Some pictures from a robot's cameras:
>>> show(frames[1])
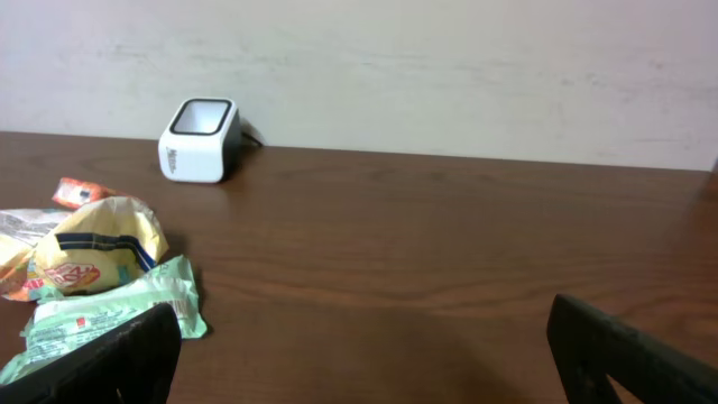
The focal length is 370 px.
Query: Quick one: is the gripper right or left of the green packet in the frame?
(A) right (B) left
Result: A
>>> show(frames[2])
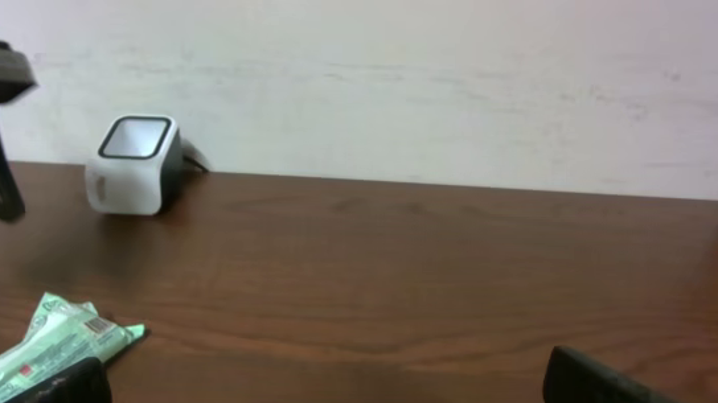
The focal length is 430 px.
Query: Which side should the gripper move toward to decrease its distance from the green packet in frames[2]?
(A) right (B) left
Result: B
